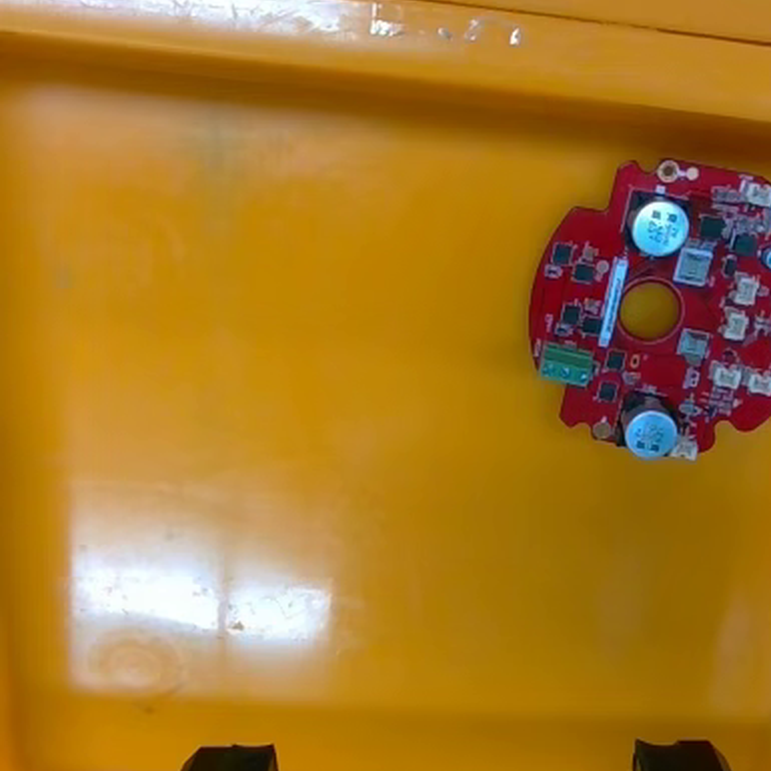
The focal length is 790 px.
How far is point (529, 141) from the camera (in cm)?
23.4
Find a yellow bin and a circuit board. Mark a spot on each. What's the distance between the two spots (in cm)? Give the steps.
Yellow bin: pixel (285, 157), depth ≈ 23.2 cm
Circuit board: pixel (749, 317), depth ≈ 24.3 cm
Difference across the image ≈ 14.9 cm
Depth difference = 24.3 - 23.2 = 1.1 cm
Straight-line distance = sqrt(difference across the image^2 + depth difference^2) = sqrt(14.9^2 + 1.1^2) = 14.9 cm
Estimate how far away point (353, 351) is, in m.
0.254
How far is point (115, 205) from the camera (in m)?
0.235
